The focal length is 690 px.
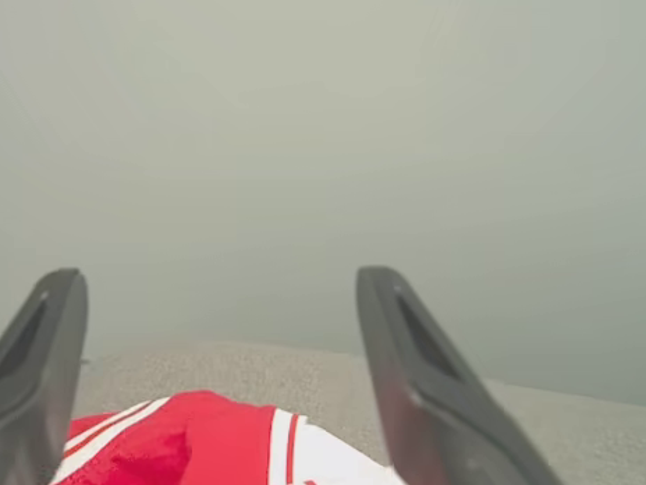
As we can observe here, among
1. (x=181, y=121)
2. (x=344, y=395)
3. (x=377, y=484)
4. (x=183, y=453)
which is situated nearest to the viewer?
(x=377, y=484)

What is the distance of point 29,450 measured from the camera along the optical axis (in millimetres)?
78

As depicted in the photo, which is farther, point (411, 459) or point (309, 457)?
point (309, 457)

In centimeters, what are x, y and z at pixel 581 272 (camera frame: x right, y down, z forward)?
(24.5, 2.7, 71.0)

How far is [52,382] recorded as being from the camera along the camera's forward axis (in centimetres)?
8.3

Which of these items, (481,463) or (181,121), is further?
(181,121)

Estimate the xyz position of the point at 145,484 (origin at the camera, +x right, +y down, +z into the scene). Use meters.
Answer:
(-0.087, 0.116, 0.335)

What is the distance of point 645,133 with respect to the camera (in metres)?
0.631

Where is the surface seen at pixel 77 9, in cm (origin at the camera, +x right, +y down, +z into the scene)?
(-23.6, -22.3, 62.5)

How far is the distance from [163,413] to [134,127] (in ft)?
1.313

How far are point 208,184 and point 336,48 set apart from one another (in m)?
0.197

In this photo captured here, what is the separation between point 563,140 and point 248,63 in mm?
291

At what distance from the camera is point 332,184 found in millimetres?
693

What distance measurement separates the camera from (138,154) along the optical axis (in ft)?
2.305

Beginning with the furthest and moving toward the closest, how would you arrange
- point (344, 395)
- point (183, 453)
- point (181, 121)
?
point (181, 121) → point (344, 395) → point (183, 453)

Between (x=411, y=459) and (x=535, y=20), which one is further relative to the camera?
(x=535, y=20)

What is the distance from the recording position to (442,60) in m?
0.616

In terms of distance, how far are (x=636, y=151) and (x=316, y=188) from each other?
0.942ft

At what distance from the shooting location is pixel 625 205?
66.7cm

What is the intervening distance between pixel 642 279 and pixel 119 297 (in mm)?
555

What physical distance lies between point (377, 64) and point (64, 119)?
1.072 ft

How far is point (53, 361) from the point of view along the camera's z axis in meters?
0.085

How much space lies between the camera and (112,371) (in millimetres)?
467
